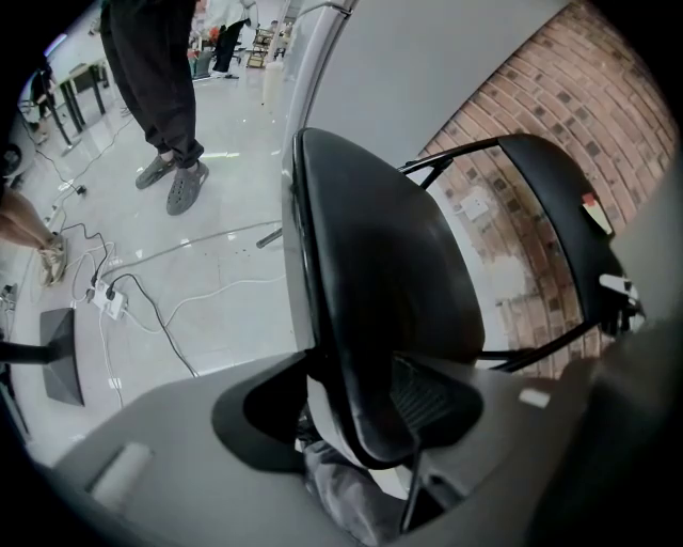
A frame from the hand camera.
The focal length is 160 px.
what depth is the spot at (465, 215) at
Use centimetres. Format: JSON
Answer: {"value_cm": 51.2}
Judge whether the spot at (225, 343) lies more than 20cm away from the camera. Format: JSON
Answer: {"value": true}
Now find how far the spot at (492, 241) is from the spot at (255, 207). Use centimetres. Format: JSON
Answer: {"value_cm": 91.9}
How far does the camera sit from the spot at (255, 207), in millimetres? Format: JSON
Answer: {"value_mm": 594}
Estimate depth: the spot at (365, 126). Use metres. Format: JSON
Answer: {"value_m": 0.403}
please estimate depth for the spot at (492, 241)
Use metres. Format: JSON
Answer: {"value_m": 0.446}
